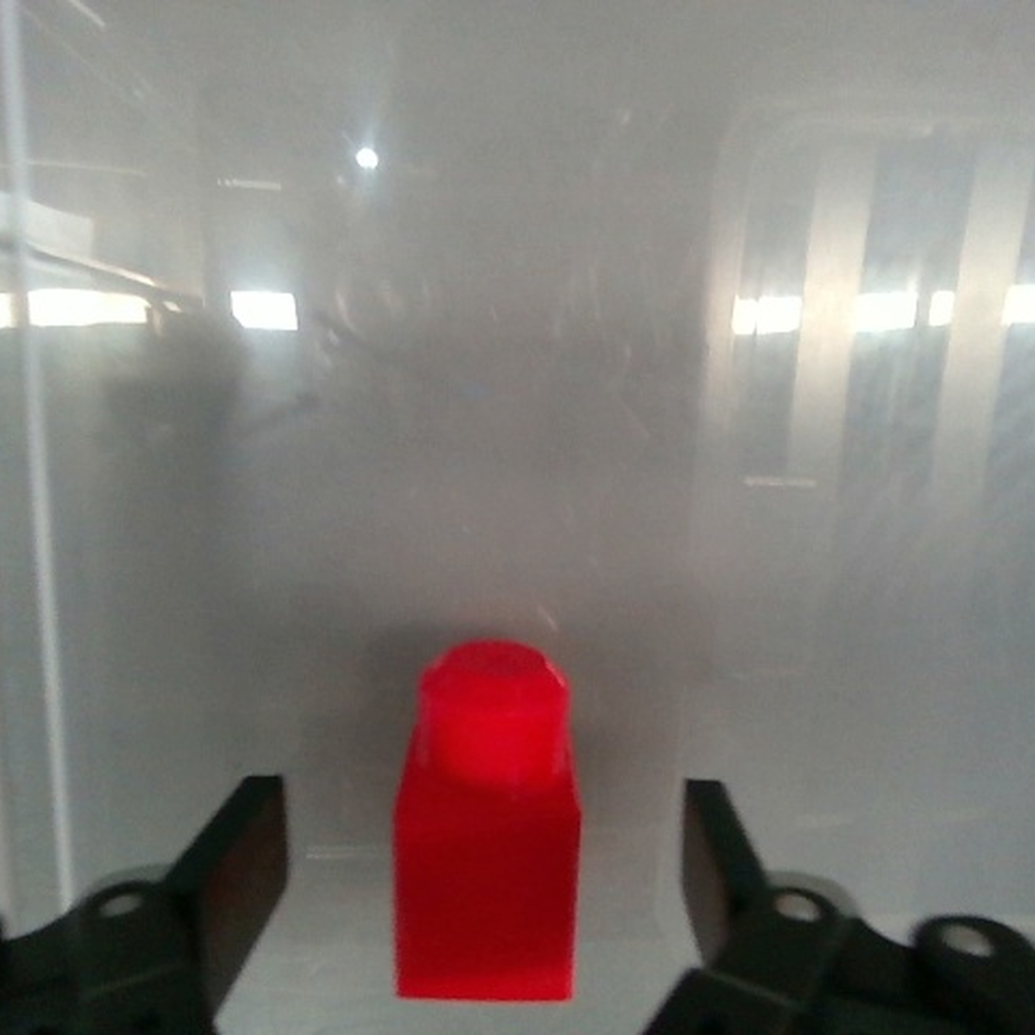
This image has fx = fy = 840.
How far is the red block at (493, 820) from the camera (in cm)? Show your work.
Real span ~ 3.0 cm
Edge pixels: (393, 820), (581, 820)
Span in the image = 581 - 393 = 188 px
Distance = focal length * real span / span in the image = 840 * 3.0 / 188 = 13.4 cm
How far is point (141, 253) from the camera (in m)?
0.146
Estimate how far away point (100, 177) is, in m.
0.144
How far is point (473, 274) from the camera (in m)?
0.148
